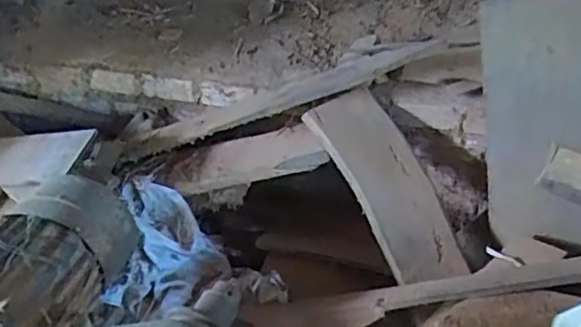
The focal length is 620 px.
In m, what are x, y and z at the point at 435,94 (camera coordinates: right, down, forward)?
(0.337, -0.159, 1.405)

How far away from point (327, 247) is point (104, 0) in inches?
44.39

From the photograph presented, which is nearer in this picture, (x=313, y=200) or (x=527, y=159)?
(x=527, y=159)

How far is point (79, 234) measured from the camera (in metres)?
1.234

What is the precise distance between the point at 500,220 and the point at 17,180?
113.7 centimetres

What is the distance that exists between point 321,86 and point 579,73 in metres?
0.570

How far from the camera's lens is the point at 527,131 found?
4.258 feet

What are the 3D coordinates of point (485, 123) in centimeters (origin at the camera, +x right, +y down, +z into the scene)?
(44.8, -9.3, 138.5)

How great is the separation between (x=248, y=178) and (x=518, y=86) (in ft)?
2.142

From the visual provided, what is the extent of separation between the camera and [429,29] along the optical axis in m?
1.595

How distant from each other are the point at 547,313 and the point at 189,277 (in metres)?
0.833

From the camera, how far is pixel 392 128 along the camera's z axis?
142.4 cm

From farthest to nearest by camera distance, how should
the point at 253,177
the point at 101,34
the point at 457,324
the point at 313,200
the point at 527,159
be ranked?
the point at 101,34
the point at 313,200
the point at 253,177
the point at 527,159
the point at 457,324

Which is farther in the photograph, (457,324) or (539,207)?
(539,207)

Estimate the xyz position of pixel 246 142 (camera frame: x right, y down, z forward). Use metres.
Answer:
(-0.107, -0.054, 1.567)

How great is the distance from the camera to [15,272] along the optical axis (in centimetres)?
113.0

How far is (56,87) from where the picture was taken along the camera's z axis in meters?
1.874

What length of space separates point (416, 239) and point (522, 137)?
0.323 meters

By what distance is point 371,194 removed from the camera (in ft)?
4.511

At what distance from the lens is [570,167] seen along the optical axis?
1019 millimetres

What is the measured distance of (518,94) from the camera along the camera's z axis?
1297mm

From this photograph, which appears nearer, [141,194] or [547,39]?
[547,39]

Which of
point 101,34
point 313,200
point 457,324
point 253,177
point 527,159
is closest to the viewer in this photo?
point 457,324
